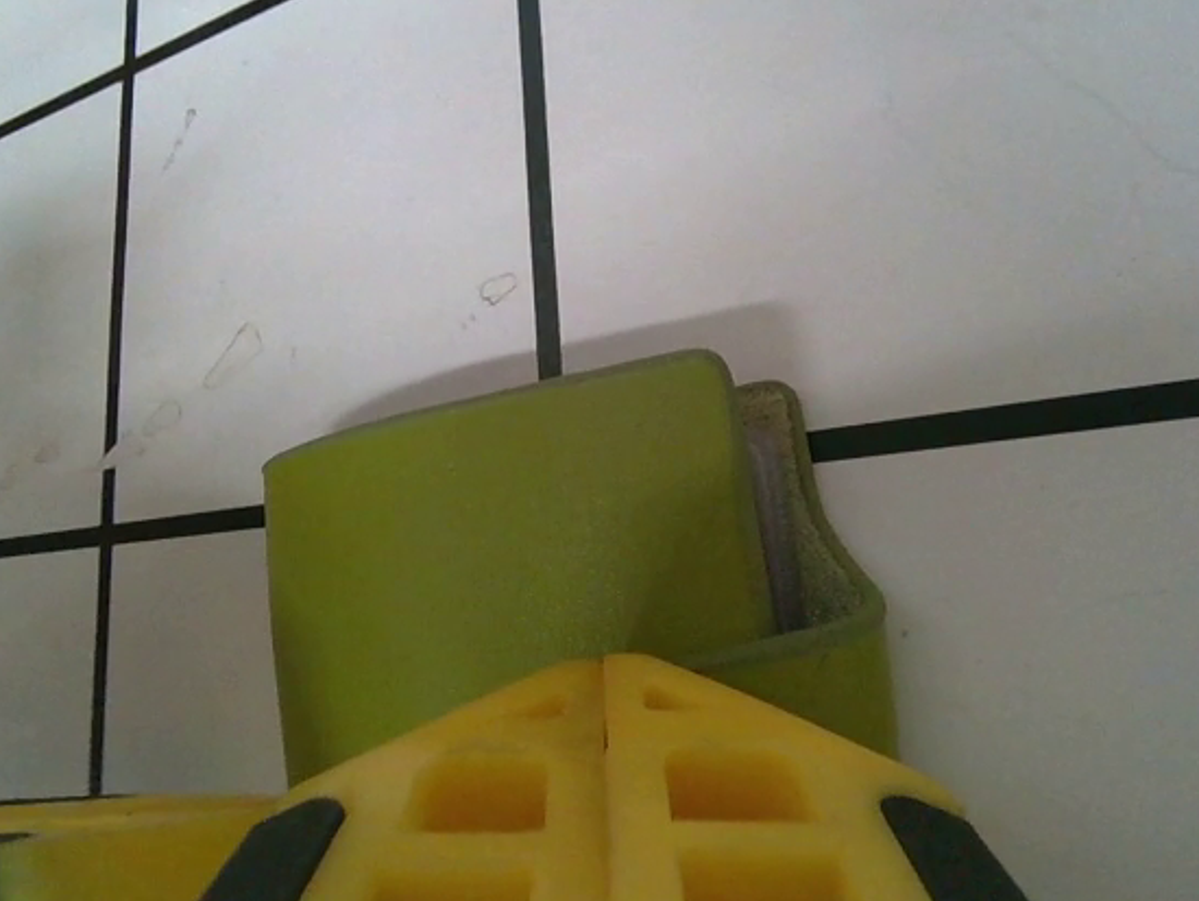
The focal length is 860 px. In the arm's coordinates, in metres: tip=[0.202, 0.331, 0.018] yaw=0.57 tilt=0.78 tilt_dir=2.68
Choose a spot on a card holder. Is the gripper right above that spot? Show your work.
Card holder: at (502, 544)
Where the gripper would land: (667, 692)
Offset right in the picture ≈ -0.013 m
Offset up in the picture ≈ 0.018 m
Picture right, in the arm's axes = (cos(yaw), sin(yaw)) = (cos(0.57), sin(0.57)) = (0.842, 0.540)
Picture up, in the arm's axes = (-sin(yaw), cos(yaw)) = (-0.540, 0.842)
Move = offset right × picture right + offset up × picture up = -0.013 × (0.842, 0.540) + 0.018 × (-0.540, 0.842) = (-0.021, 0.008) m
New position = tip + move = (0.202, 0.331) + (-0.021, 0.008) = (0.181, 0.339) m
Distance to move = √((-0.021)² + 0.008²) = 0.022 m
Lined up (within 0.02 m)? 0.022 ≥ 0.02, so no
